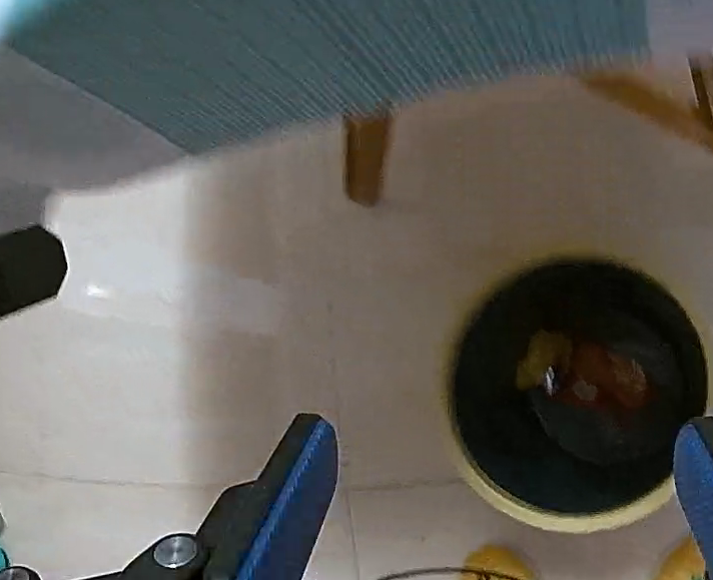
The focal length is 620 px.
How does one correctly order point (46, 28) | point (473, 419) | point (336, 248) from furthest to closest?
point (336, 248) > point (473, 419) > point (46, 28)

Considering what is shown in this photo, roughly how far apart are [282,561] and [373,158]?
673 mm

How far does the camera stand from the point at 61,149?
0.927ft

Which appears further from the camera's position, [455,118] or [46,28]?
[455,118]

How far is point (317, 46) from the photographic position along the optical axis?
212mm

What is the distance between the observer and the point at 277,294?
877mm

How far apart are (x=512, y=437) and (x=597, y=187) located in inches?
12.29

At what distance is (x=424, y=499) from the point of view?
732 millimetres

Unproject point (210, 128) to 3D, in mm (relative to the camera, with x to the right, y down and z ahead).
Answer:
(-70, -73, 274)

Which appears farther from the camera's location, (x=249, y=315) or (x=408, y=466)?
(x=249, y=315)

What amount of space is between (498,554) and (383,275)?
0.377 metres

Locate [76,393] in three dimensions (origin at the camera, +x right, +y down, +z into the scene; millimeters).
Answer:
(-552, 194, 1093)

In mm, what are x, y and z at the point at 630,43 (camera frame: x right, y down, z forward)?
(99, -94, 201)

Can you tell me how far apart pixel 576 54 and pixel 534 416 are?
19.23 inches

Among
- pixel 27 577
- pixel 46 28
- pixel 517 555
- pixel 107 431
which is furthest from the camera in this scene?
pixel 107 431

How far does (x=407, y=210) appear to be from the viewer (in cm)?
79.0

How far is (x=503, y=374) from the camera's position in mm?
606

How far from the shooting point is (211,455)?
90.5cm

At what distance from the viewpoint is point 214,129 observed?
0.276 m

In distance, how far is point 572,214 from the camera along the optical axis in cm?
68.0

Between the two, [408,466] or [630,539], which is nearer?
[630,539]

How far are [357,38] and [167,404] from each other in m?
0.862

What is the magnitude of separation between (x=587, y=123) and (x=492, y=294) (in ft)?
0.987
